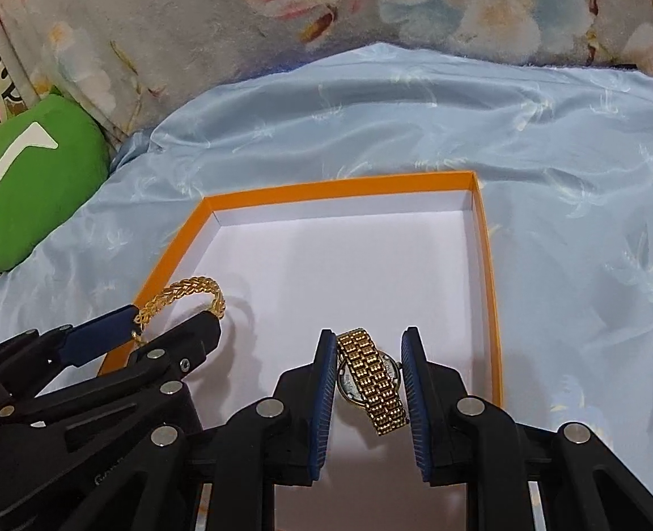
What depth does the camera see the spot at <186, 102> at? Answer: 43 centimetres
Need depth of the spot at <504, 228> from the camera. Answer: 20 centimetres
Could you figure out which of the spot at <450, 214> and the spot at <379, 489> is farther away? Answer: The spot at <450, 214>
